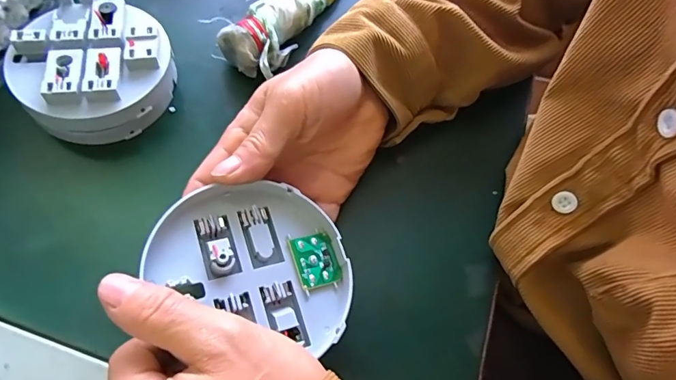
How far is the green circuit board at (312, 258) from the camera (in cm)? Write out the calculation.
Opposite edges: (307, 235), (325, 287)
True size ≈ 3.1 cm
Apparent size = √((325 - 307)² + (287 - 235)²) = 55 px
Focal length ≈ 440 px
Distance = focal length · true size / apparent size = 440 · 3.1 / 55 = 24.8 cm
